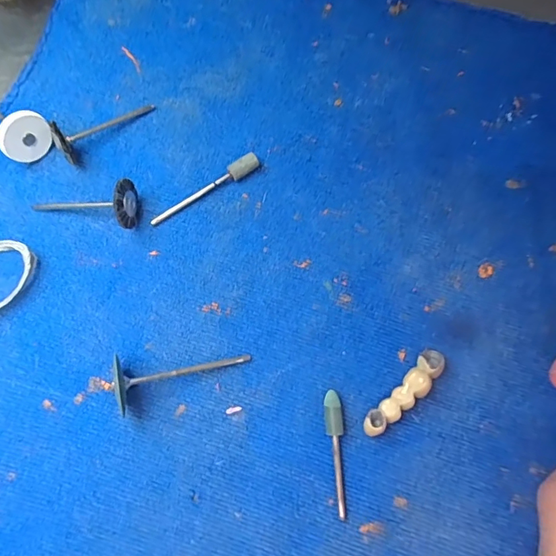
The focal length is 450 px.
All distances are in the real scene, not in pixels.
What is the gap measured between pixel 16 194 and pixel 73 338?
0.064 metres

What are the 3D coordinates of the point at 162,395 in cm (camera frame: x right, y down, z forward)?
(-4.1, 4.2, 16.2)

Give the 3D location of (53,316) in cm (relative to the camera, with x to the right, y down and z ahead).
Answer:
(-8.4, 1.4, 16.7)

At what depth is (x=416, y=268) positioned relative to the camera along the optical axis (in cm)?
17.9

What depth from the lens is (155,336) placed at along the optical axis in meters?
0.167

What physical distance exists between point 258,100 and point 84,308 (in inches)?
4.40

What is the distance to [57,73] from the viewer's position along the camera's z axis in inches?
7.50

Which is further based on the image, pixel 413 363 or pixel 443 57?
pixel 443 57

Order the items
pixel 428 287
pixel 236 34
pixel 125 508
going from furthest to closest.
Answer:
pixel 236 34 → pixel 428 287 → pixel 125 508

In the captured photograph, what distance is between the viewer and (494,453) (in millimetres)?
166

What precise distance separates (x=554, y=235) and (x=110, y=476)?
0.191m

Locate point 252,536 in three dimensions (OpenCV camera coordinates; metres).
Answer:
(-0.009, 0.086, 0.155)

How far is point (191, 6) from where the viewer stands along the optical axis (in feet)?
0.661

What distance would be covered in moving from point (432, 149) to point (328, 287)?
0.250ft

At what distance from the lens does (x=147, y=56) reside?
19.5 cm

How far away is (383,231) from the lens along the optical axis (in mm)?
183

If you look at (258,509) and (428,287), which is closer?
(258,509)

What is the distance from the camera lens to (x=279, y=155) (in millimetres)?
187

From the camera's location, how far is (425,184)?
0.189 m

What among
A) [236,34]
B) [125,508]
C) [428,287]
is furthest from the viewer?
[236,34]

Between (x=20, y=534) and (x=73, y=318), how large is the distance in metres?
0.072

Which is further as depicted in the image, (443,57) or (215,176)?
(443,57)

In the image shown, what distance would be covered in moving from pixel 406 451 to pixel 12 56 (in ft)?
0.756
